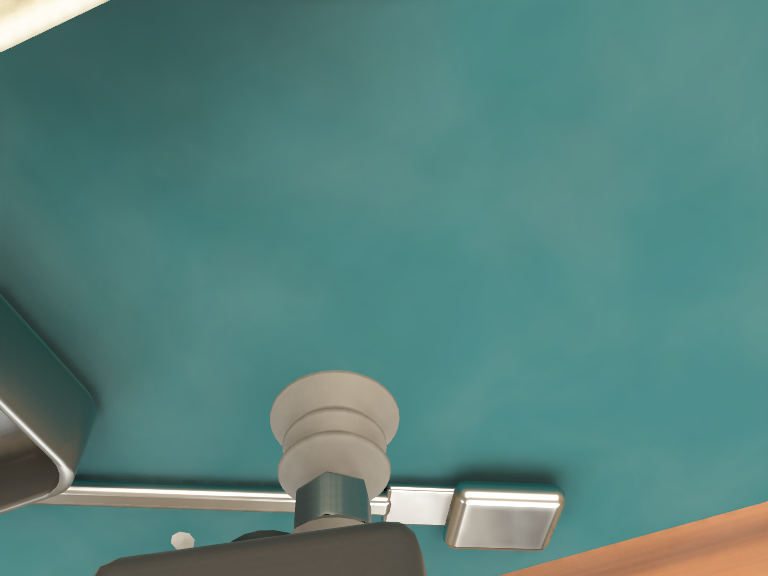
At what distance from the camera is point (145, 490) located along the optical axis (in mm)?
203

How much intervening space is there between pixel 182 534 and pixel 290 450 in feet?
0.167

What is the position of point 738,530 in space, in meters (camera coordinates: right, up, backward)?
(0.127, -0.087, -0.246)

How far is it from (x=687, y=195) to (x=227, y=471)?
0.148m

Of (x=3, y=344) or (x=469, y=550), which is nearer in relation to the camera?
(x=3, y=344)

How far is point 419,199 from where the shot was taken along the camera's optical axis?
0.158 meters

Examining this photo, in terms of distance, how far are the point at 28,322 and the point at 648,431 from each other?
175 millimetres

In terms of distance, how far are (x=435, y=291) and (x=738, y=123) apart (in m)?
0.078

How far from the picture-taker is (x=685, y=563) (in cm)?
25.6

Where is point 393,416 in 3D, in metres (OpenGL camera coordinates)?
(0.002, -0.025, -0.131)

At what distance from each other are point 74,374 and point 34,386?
0.019 meters

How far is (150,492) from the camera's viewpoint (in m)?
0.204

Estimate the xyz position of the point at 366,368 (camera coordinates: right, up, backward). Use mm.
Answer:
(-5, -22, -186)

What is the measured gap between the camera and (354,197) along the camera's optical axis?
157mm

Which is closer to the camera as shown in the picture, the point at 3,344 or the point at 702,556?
the point at 3,344

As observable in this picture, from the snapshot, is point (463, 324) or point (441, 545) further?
point (441, 545)

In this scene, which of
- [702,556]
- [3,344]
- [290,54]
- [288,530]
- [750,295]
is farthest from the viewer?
[702,556]

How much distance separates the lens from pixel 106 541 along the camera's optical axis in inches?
8.75

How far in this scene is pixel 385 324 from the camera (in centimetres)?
17.8

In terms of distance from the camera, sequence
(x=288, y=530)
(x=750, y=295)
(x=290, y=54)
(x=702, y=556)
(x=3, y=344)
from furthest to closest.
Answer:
(x=702, y=556) > (x=288, y=530) > (x=750, y=295) > (x=3, y=344) > (x=290, y=54)

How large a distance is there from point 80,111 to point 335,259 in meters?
0.064

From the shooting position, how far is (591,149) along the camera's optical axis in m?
0.153

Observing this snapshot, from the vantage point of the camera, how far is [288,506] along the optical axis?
0.209 m
